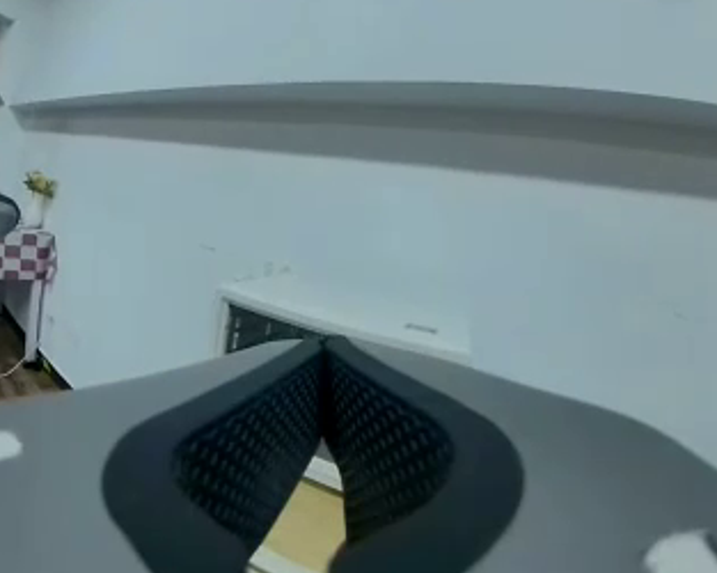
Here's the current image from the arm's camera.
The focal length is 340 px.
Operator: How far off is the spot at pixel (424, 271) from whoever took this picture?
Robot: roughly 86 cm
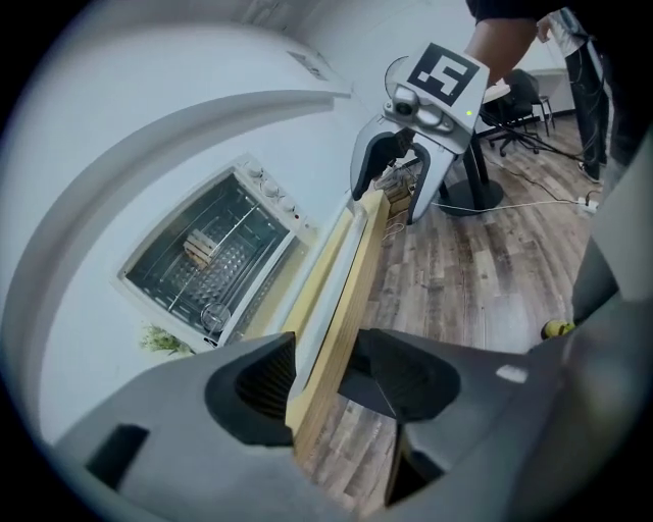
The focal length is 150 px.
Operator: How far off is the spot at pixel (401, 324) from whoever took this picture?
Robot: roughly 78 cm
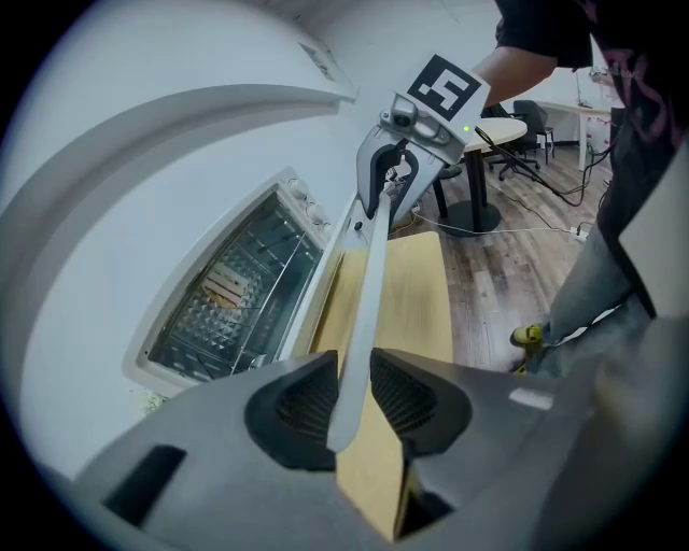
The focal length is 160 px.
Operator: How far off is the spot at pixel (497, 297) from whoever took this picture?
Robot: roughly 77 cm
